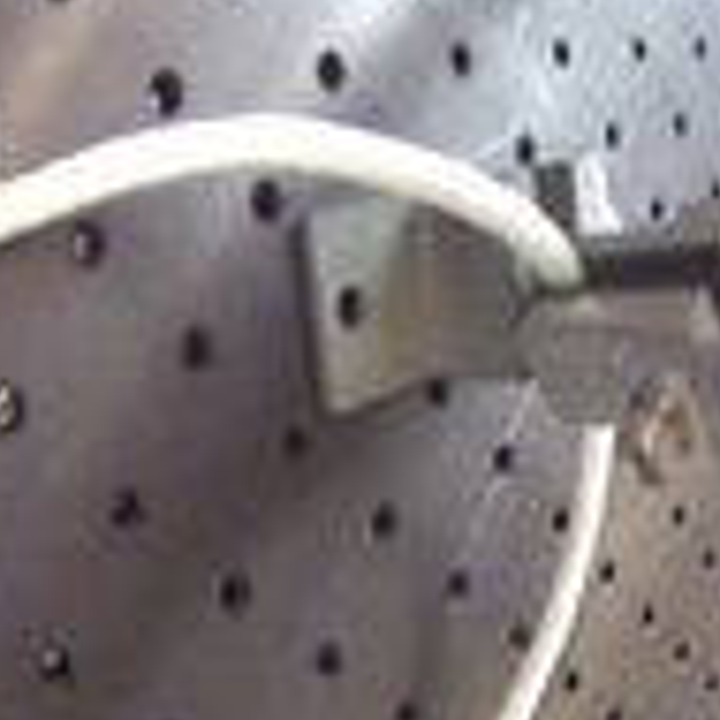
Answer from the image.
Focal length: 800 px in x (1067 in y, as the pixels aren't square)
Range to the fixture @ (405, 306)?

approximately 158 millimeters

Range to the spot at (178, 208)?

approximately 134 millimeters

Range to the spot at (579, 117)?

approximately 191 millimeters

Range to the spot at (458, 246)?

approximately 152 millimeters

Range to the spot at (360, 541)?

approximately 158 millimeters

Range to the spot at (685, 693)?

approximately 231 millimeters

